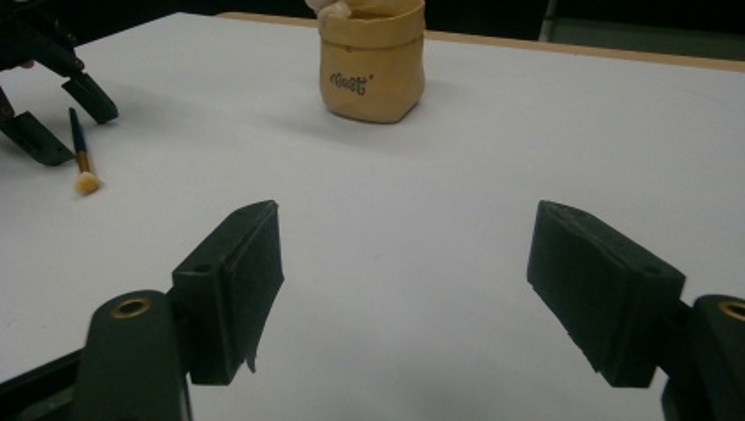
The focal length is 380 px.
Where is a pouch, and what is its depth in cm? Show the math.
Location: (375, 72)
Opposite edges: (322, 61), (420, 61)
Size in the image = 420 - 322 = 98 px
True size ≈ 7.3 cm
Depth = focal length * true size / size in the image = 380 * 7.3 / 98 = 28.3 cm
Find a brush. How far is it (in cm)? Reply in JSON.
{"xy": [83, 153], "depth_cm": 28.5}
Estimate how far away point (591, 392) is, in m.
0.14
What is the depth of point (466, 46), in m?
0.42
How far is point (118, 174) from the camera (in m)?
0.27
